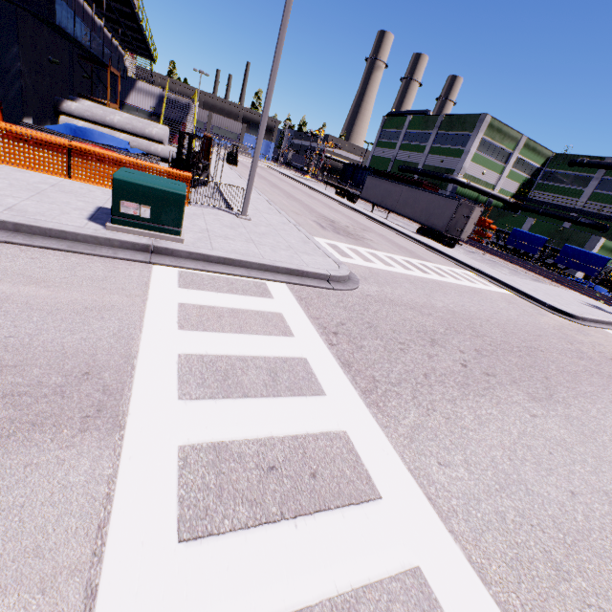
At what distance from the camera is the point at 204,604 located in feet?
6.45

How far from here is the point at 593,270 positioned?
2817cm

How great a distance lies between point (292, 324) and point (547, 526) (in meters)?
4.23

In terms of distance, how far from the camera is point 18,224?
543 cm

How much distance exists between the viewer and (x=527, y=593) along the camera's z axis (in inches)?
104

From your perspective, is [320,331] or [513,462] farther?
[320,331]

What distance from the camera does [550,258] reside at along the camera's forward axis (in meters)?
39.0

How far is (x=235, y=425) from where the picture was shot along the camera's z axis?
3283 mm

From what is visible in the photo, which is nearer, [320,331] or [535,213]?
[320,331]

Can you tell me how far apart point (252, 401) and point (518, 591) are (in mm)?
2977

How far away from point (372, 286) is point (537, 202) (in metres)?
50.4

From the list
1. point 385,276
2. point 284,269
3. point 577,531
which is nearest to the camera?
point 577,531

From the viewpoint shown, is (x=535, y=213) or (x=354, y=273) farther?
(x=535, y=213)

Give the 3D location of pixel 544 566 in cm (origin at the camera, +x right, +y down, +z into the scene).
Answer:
(226, 247, 290)

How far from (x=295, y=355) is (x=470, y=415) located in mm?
2898

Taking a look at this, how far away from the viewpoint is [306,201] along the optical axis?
82.7 ft

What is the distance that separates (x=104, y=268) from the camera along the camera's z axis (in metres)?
5.44

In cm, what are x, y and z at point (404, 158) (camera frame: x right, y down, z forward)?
(1724, -2574, 5331)

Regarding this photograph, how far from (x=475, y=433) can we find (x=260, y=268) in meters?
5.41

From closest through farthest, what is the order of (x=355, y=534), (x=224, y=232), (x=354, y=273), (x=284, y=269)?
(x=355, y=534) < (x=284, y=269) < (x=224, y=232) < (x=354, y=273)

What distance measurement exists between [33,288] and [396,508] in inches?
213

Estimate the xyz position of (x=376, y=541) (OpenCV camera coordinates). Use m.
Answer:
(0.61, 2.03, 2.64)

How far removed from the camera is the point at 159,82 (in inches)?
2840
